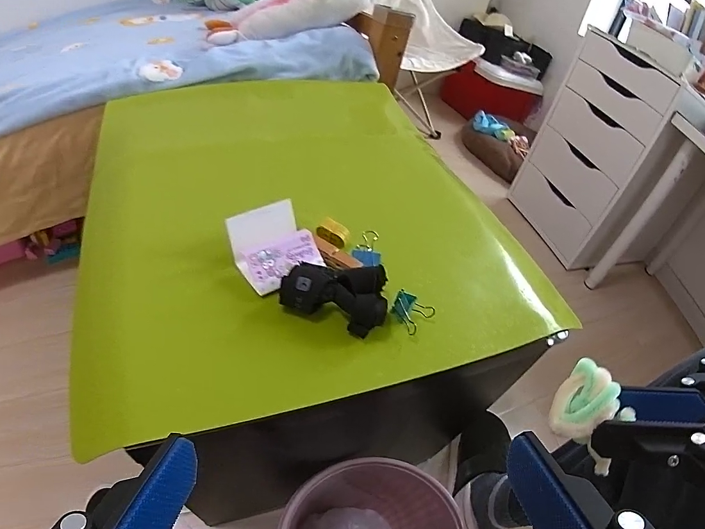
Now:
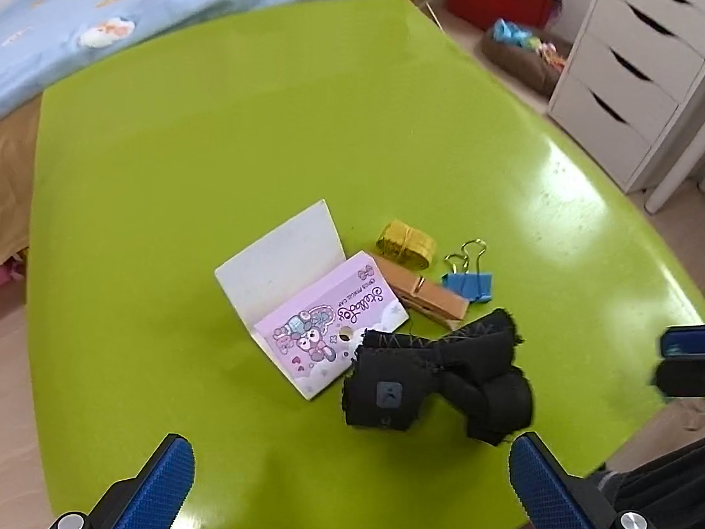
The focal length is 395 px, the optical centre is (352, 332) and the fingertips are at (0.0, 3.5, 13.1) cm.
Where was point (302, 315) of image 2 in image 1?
[266, 250]
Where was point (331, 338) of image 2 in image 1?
[280, 266]
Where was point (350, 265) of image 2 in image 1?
[298, 234]
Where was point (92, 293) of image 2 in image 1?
[142, 232]
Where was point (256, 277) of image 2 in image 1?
[246, 229]
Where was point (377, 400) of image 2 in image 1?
[296, 285]
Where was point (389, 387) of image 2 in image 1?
[304, 280]
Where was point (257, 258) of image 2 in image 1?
[248, 219]
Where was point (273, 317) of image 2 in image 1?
[251, 248]
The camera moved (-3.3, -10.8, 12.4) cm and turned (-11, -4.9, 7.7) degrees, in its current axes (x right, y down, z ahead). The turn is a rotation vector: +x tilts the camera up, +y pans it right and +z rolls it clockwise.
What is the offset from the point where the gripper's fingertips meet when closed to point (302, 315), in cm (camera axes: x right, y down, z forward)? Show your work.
In image 1: (266, 250)
Lens distortion: small
Corrected for the turn = (266, 250) rotated by (11, 4.9, -7.7) degrees = (281, 180)
Disparity in y = 180 - 315 = -135 px
Pixels from centre = 180 - 332 = -152 px
Depth = (focal length × move down - pixels from centre × move ahead) / disparity = (395 × (-10.8) - (-152) × 12.4) / (-135) = (-4266 - (-1884.8)) / (-135) = -2381.2 / (-135) = 17.6 cm
Right of the camera = (x - centre x) × depth / focal length = (302 - 352) × 17.6 / 395 = -2.2 cm
Down from the camera = (y - centre y) × depth / focal length = (315 - 332) × 17.6 / 395 = -0.8 cm
From the fingertips = (right, down, depth) - fingertips = (-2.2, -0.8, 17.6) - (0.0, 3.5, 13.1) = (-2.2, -4.3, 4.5) cm
Between the fingers? no
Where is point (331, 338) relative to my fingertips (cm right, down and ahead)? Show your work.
In image 1: (280, 266)
Lens distortion: small
Corrected for the turn = (280, 266) rotated by (11, 4.9, -7.7) degrees = (298, 195)
Disparity in y = 195 - 338 = -143 px
Pixels from centre = 195 - 332 = -137 px
Depth = (focal length × move down - pixels from centre × move ahead) / disparity = (395 × (-10.8) - (-137) × 12.4) / (-143) = (-4266 - (-1698.8)) / (-143) = -2567.2 / (-143) = 18.0 cm
Right of the camera = (x - centre x) × depth / focal length = (331 - 352) × 18.0 / 395 = -1.0 cm
Down from the camera = (y - centre y) × depth / focal length = (338 - 332) × 18.0 / 395 = 0.3 cm
From the fingertips = (right, down, depth) - fingertips = (-1.0, 0.3, 18.0) - (0.0, 3.5, 13.1) = (-1.0, -3.2, 4.9) cm
Between the fingers? no
